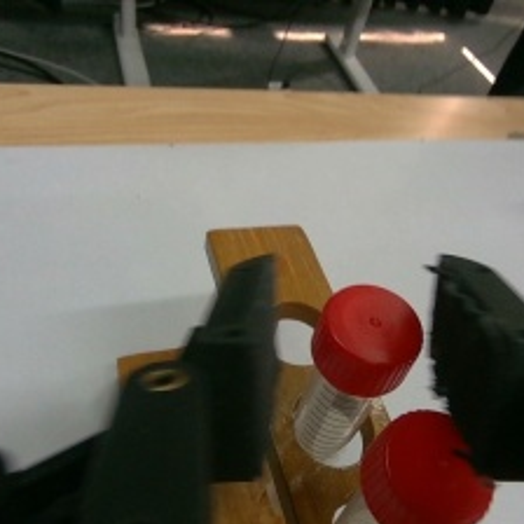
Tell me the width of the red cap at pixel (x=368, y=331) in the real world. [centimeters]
1.7 centimeters

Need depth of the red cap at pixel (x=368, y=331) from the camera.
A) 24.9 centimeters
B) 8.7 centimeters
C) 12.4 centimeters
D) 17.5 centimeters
B

